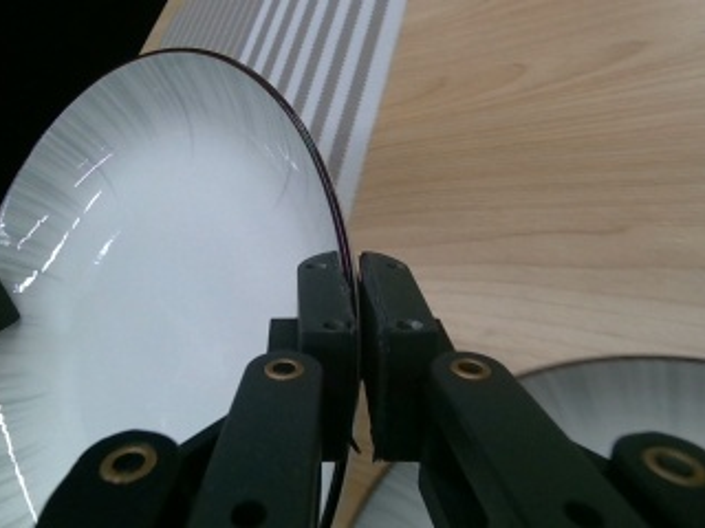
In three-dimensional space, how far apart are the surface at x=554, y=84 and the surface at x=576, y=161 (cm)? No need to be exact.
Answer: They're about 5 cm apart.
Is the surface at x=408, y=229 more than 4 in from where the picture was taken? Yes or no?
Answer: yes
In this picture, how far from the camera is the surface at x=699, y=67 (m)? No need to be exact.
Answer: The depth is 0.21 m.
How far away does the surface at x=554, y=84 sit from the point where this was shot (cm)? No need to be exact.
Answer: Close to 24 cm.
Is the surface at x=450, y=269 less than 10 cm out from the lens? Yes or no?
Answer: no
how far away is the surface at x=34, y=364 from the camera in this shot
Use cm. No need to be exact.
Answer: The camera is 19 cm from the surface at x=34, y=364.
